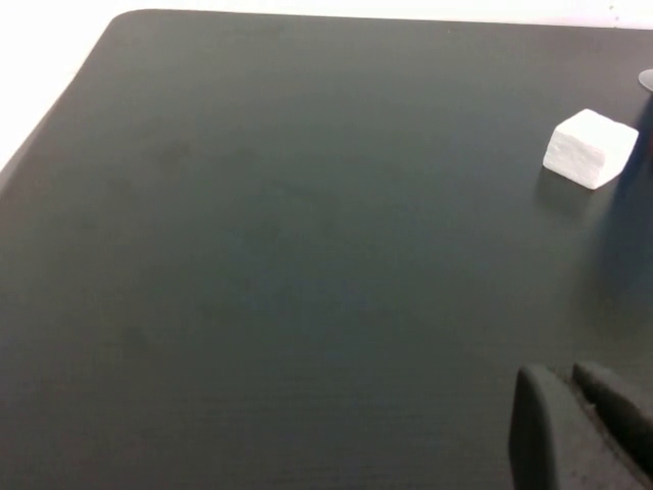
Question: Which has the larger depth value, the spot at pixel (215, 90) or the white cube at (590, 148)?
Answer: The spot at pixel (215, 90)

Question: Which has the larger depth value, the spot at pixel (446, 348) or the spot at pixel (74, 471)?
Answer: The spot at pixel (446, 348)

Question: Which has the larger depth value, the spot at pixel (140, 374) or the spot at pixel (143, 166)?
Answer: The spot at pixel (143, 166)

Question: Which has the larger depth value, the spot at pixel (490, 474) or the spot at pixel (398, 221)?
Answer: The spot at pixel (398, 221)

